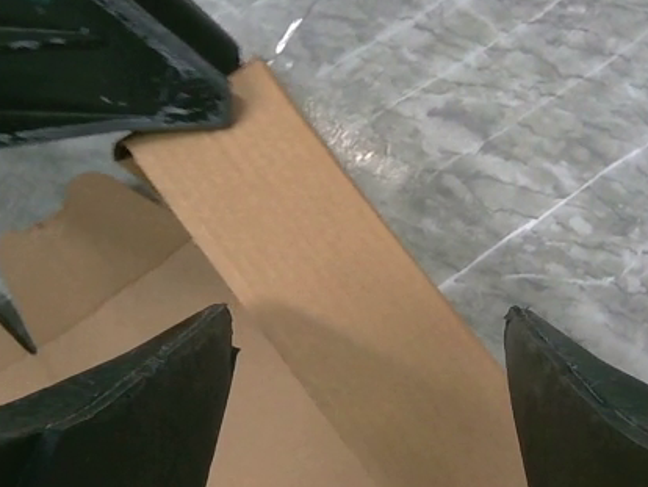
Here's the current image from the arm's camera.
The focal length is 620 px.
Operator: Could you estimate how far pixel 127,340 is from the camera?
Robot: 27.6 centimeters
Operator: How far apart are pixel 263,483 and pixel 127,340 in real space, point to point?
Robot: 8.5 centimeters
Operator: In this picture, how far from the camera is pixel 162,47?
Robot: 15.0 centimeters
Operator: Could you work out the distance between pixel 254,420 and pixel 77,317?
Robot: 9.1 centimeters
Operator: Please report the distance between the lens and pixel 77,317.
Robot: 28.1 centimeters
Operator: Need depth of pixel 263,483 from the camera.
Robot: 26.2 centimeters
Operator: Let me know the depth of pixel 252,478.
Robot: 26.3 centimeters
